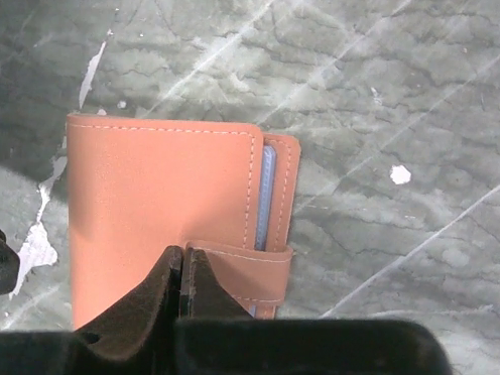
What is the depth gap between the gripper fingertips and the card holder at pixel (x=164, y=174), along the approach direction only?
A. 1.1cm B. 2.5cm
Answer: B. 2.5cm
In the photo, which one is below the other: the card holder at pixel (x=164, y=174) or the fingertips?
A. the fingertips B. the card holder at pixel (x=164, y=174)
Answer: A. the fingertips
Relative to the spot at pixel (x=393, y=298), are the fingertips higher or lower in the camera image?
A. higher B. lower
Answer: A. higher
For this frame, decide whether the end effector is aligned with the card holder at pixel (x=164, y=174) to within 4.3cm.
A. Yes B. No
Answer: A. Yes
